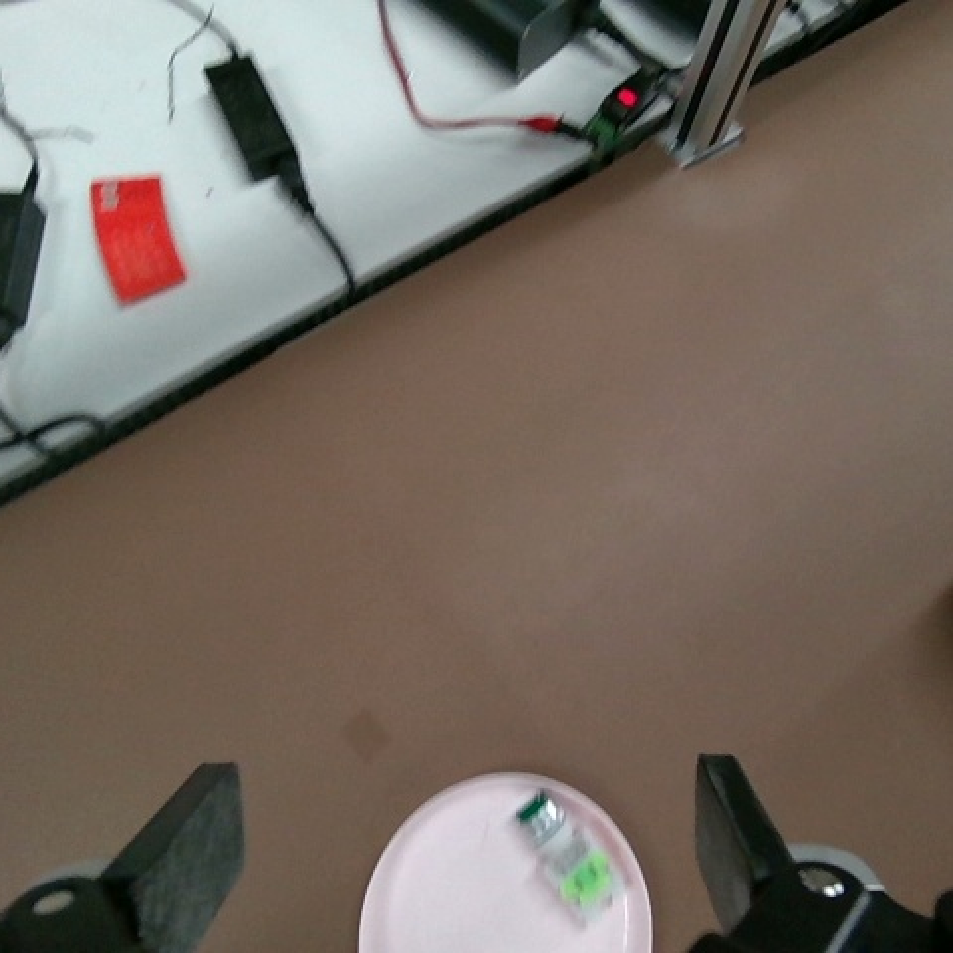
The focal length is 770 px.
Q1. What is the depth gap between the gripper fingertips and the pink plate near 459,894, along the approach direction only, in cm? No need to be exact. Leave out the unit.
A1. 32

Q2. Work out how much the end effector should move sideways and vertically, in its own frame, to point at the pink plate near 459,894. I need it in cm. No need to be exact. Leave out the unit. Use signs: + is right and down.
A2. [-3, 23]

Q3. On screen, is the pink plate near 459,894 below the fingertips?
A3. yes

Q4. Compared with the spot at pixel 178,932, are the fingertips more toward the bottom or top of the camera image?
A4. top

